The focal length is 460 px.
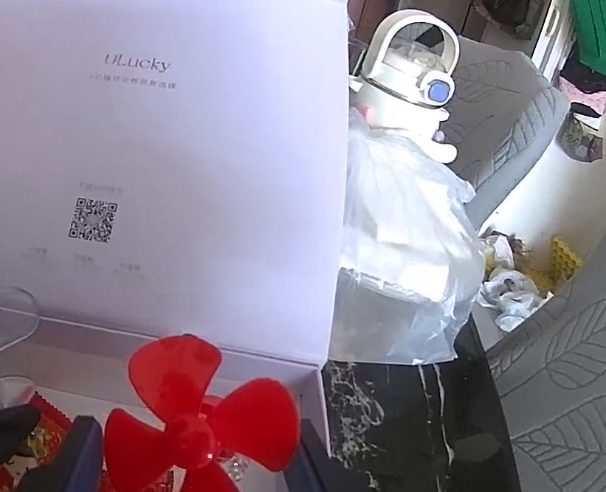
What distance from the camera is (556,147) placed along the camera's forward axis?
68.83 inches

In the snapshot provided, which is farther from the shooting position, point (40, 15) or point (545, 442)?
point (545, 442)

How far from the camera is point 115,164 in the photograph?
0.192 m

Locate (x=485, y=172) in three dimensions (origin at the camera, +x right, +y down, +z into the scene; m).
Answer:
(0.201, -0.082, 0.463)

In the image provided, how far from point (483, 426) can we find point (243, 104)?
0.826 feet

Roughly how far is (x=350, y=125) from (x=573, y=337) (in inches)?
11.68

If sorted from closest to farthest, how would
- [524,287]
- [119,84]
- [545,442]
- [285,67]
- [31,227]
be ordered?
1. [31,227]
2. [119,84]
3. [285,67]
4. [545,442]
5. [524,287]

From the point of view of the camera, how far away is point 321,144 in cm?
22.3

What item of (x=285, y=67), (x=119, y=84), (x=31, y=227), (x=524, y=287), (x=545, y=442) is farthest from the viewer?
(x=524, y=287)

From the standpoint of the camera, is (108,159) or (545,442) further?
(545,442)

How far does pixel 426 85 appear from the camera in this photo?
37.2 cm

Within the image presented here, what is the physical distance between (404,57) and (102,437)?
0.384m

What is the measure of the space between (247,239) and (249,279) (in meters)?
0.018

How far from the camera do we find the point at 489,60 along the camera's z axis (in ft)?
1.978

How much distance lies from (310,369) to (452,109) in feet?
1.704

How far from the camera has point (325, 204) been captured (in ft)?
0.703

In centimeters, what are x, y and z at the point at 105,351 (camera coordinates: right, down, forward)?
(-8.6, 4.6, 18.0)

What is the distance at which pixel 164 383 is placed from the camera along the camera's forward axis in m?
0.102

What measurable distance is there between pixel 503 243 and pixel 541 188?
0.323 m

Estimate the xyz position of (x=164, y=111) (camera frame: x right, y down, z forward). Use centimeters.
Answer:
(-6.3, -6.7, 20.6)

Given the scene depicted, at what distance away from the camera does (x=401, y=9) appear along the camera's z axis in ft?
10.930

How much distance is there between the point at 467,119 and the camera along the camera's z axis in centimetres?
54.3

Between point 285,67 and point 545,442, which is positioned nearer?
point 285,67
